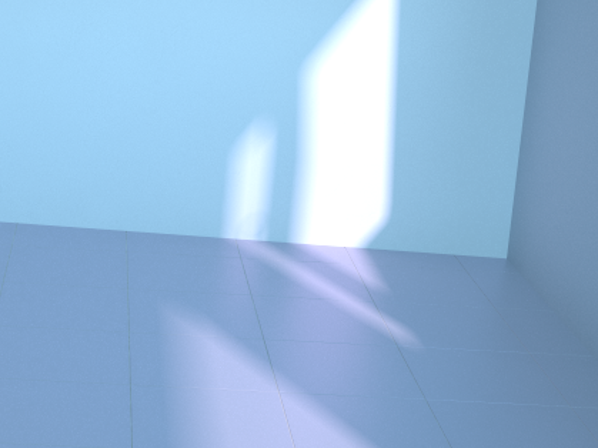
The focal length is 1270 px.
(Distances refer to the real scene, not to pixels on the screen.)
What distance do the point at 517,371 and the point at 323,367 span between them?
555mm

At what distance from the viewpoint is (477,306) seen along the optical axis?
4.11 m

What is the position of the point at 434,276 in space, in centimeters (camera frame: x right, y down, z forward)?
(45, 18, 434)

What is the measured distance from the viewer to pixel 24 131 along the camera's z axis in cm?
432

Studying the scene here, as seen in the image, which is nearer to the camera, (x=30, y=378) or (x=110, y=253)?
(x=30, y=378)

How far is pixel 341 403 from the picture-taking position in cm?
330

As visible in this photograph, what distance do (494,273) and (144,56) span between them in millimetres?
1407

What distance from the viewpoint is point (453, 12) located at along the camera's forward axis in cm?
443

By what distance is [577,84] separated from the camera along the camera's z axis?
406 cm

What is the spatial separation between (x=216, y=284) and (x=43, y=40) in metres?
1.03

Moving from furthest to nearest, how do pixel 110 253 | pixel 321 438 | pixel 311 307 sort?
pixel 110 253 > pixel 311 307 > pixel 321 438

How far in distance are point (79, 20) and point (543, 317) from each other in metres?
1.80

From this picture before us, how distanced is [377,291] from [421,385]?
0.71m

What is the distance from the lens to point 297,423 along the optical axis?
3155 millimetres

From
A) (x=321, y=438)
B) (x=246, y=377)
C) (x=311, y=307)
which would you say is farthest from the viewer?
(x=311, y=307)

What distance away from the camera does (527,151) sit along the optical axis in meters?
4.47

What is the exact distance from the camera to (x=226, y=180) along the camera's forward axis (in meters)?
4.44

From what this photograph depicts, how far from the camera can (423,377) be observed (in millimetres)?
3516

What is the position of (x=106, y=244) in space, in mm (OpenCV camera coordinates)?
(-660, 71, 4297)

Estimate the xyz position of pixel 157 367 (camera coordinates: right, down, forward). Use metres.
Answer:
(-0.38, 0.39, 3.38)

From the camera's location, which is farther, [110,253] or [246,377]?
[110,253]

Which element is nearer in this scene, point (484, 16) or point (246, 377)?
point (246, 377)

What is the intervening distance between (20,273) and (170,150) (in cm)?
75
